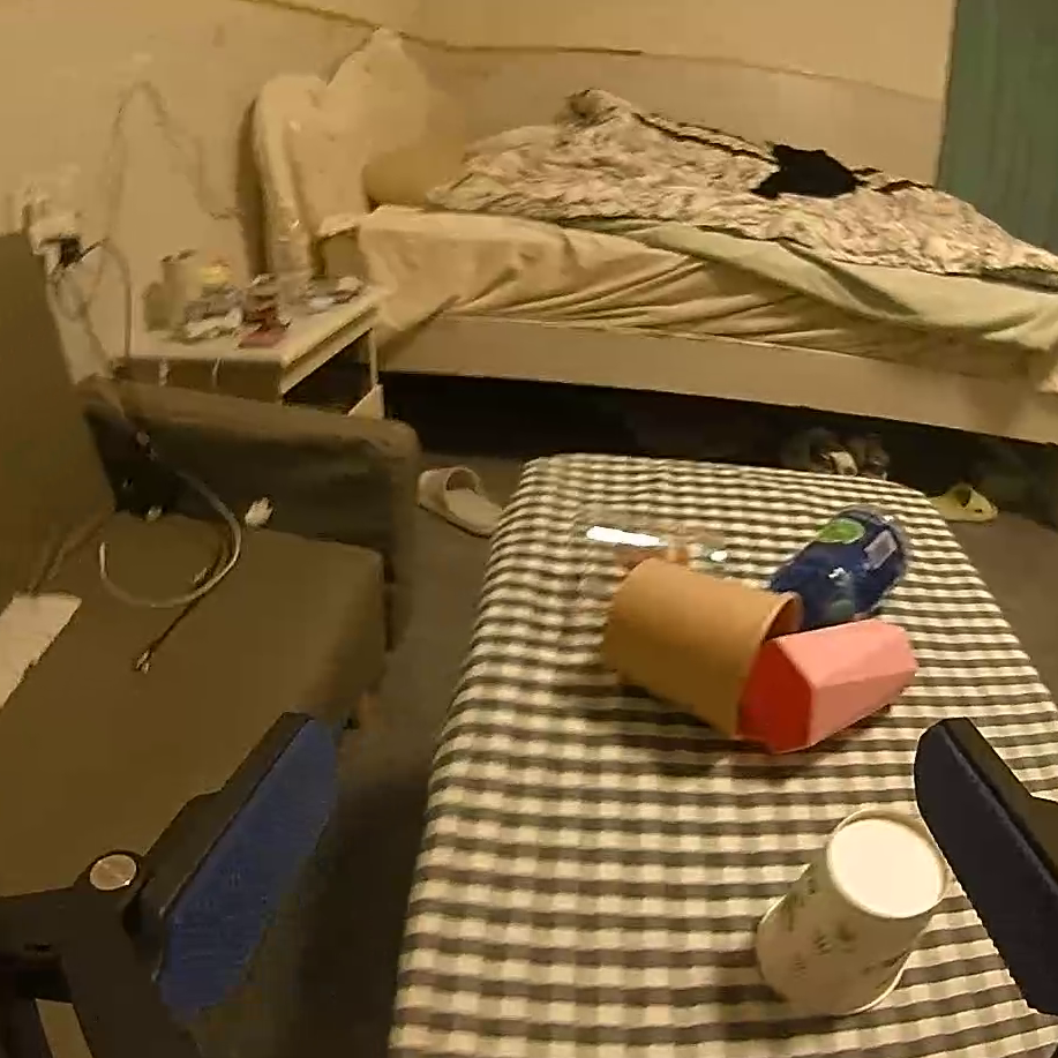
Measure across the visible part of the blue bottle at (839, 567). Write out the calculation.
Actual size ≈ 6.4 cm
Opposite edges: (812, 539), (879, 608)
Size in the image = √((879 - 812)² + (608 - 539)²) = 96 px
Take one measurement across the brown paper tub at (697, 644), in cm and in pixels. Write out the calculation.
Actual size ≈ 7.3 cm
Opposite edges: (659, 698), (718, 577)
Size in the image = √((718 - 659)² + (698 - 577)²) = 135 px
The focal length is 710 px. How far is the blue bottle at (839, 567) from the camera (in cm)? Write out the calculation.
Depth = focal length · actual size / size in the image = 710 · 6.4 / 96 = 47.3 cm
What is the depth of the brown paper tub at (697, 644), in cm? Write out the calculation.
Depth = focal length · actual size / size in the image = 710 · 7.3 / 135 = 38.4 cm
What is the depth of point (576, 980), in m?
0.256
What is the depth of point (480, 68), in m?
2.491
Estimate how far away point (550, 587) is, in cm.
49.3
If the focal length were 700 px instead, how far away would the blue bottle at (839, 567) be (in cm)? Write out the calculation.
Depth = focal length · actual size / size in the image = 700 · 6.4 / 96 = 46.7 cm
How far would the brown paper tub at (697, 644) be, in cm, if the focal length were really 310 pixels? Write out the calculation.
Depth = focal length · actual size / size in the image = 310 · 7.3 / 135 = 16.8 cm
